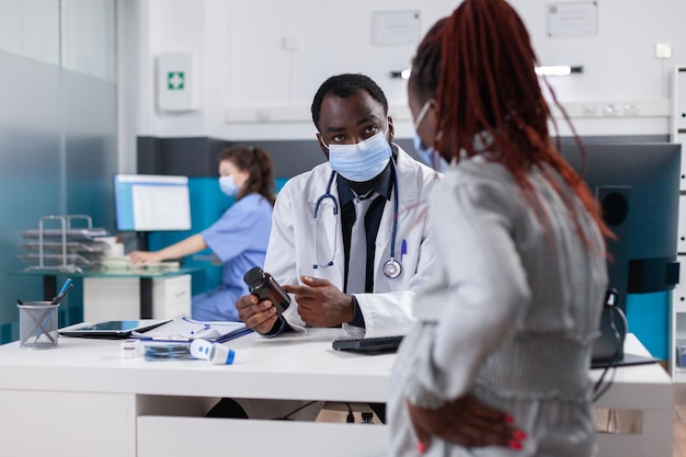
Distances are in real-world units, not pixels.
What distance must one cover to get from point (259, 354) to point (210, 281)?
3.72 meters

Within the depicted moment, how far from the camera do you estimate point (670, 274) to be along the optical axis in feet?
5.63

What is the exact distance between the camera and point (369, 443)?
1444mm

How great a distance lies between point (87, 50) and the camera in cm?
477

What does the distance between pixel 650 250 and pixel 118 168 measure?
404 cm

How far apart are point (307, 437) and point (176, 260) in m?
3.36

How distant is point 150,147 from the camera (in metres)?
5.02

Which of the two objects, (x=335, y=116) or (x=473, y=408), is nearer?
(x=473, y=408)

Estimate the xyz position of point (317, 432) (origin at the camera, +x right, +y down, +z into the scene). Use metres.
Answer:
(-0.04, 0.35, 1.45)

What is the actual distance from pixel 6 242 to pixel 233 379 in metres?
2.93

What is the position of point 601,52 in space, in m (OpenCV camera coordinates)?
(1.47, -1.01, 4.80)

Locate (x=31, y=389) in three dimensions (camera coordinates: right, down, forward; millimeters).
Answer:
(-567, 293, 1533)

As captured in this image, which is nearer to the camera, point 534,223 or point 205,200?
point 534,223

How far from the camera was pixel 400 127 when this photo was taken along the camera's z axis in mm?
5062

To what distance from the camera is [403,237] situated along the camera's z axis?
1988 millimetres

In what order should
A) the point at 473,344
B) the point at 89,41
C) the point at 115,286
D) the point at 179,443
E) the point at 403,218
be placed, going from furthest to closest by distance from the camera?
1. the point at 89,41
2. the point at 115,286
3. the point at 403,218
4. the point at 179,443
5. the point at 473,344

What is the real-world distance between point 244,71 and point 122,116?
80 centimetres

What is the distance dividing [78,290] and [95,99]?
1.11 metres

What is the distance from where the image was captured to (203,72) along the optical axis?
500 centimetres

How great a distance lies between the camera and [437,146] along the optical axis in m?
1.04

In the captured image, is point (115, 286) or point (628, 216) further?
point (115, 286)

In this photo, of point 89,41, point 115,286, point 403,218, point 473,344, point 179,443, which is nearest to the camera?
point 473,344

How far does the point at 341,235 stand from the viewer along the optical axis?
203cm
